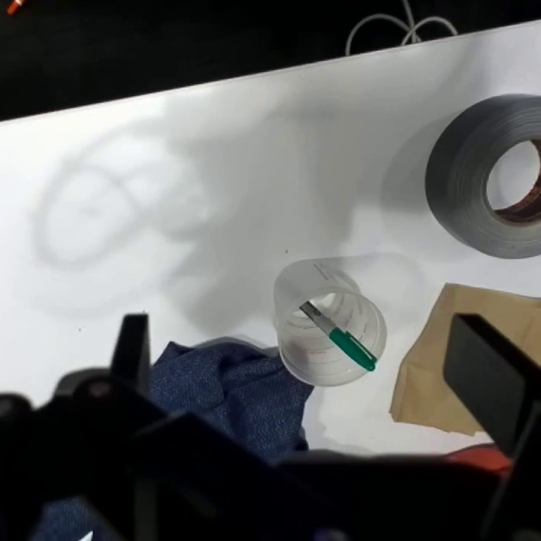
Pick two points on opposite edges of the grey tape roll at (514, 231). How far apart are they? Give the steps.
Actual size ≈ 14.4 cm
Edges: (519, 95), (519, 257)
Apparent size = 257 − 95 = 162 px
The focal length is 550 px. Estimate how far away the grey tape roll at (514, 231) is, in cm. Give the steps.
Distance = focal length × actual size / apparent size = 550 × 14.4 / 162 = 48.9 cm
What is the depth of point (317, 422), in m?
0.63
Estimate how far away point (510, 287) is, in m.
0.58
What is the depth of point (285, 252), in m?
0.56
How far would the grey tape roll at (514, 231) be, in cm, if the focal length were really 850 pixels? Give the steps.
Distance = focal length × actual size / apparent size = 850 × 14.4 / 162 = 75.6 cm
